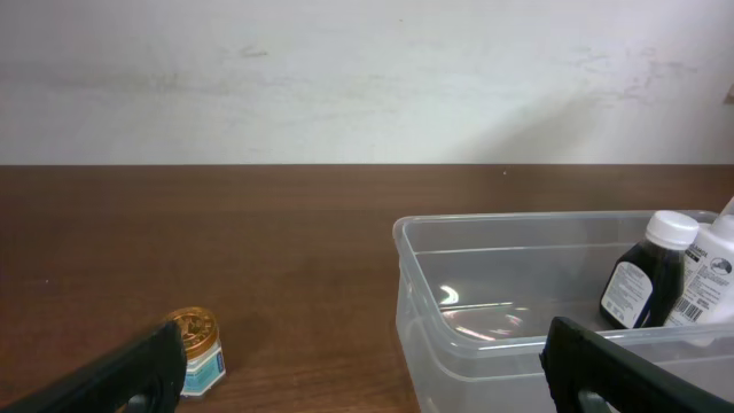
Would shifting the white cap seen at x=671, y=233 a little to the left in the picture bring it closer to the small gold-lidded jar seen at x=195, y=319 there?
Yes

Is the statement 'the white cap seen at x=671, y=233 is to the right of the gripper, as the camera sees it' false or true?
True

Gripper's leading side when heading for the small gold-lidded jar seen at x=195, y=319, camera view: right or left?
Left

If this photo were cropped to just its left half, would most of the container seen at x=502, y=271 survive the crop?
No

